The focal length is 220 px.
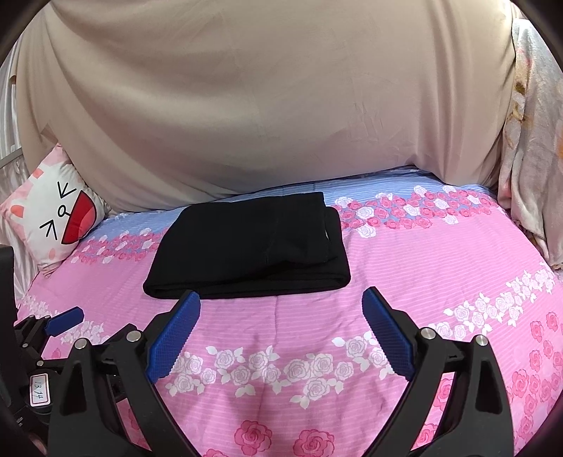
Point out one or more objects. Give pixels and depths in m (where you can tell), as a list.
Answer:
- pants [250, 246]: 0.294 m
- small white tag [39, 390]

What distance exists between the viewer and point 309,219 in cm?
31.6

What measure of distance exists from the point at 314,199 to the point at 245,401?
31.2cm

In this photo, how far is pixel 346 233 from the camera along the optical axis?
0.353 meters

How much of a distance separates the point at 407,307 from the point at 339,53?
387 mm

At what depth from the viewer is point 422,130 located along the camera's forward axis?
1.162 ft

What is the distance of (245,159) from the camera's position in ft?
1.314

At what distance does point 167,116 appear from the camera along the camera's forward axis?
0.323 metres

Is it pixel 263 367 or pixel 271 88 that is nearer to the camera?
pixel 263 367

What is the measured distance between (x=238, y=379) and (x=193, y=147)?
391 millimetres

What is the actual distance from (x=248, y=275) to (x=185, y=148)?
0.285 metres

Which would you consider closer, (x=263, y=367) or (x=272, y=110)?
(x=263, y=367)

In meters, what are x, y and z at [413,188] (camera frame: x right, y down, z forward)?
(0.304, -0.097, 0.425)

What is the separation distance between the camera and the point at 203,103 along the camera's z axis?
1.036 ft

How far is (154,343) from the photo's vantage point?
0.216 ft

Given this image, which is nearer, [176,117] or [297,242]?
[297,242]

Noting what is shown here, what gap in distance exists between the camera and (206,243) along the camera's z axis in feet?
1.053

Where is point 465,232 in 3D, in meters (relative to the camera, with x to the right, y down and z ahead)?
(0.339, 0.003, 0.293)
